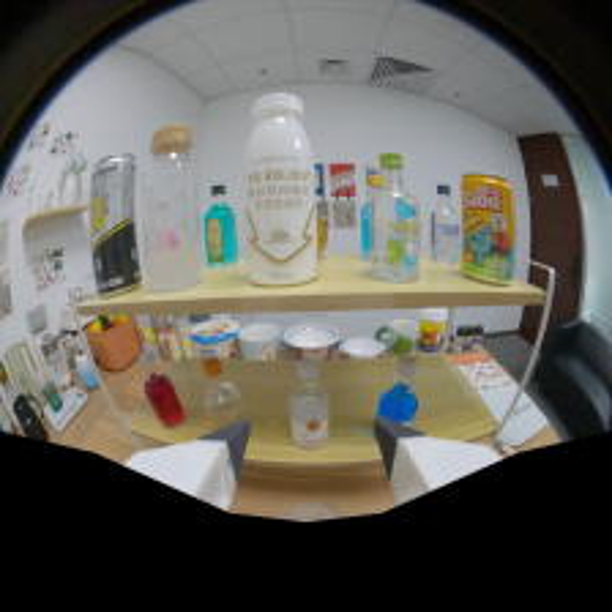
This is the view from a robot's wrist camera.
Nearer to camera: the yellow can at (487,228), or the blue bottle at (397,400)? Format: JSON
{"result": "yellow can"}
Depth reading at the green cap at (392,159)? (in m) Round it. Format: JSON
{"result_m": 0.14}
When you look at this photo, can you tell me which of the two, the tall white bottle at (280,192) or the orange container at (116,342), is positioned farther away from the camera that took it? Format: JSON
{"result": "orange container"}
